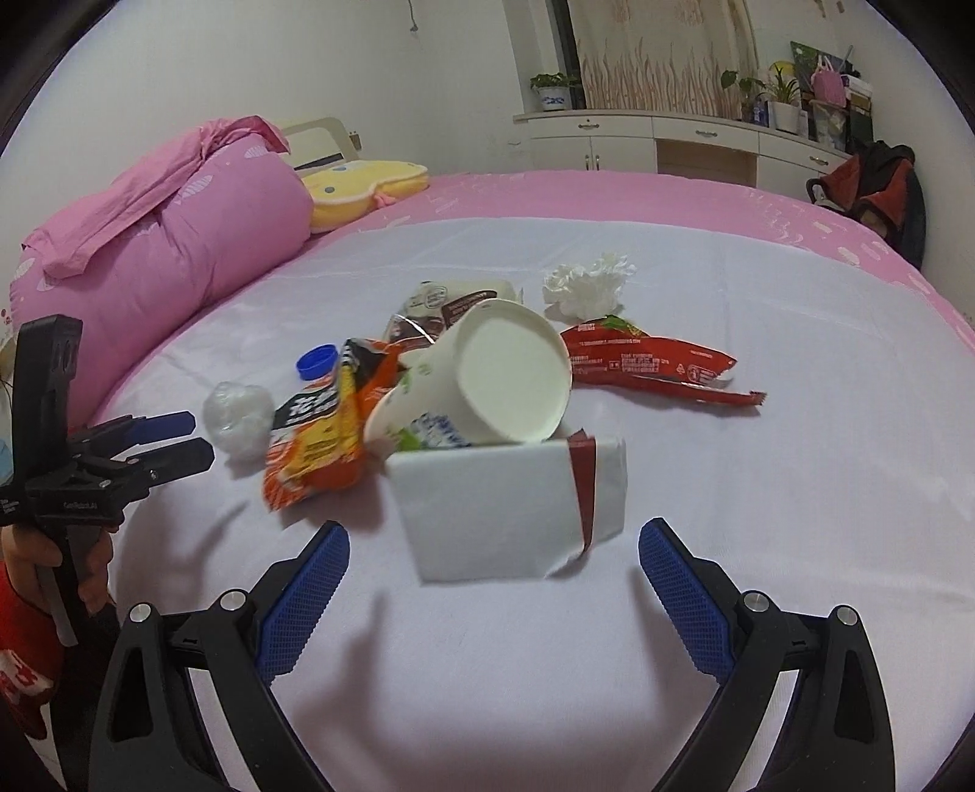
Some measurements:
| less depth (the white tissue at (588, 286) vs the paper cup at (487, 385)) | paper cup |
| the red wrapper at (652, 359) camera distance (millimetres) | 190 |
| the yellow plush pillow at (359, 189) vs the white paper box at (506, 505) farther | yellow plush pillow |
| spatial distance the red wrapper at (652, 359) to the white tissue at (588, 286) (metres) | 0.089 |
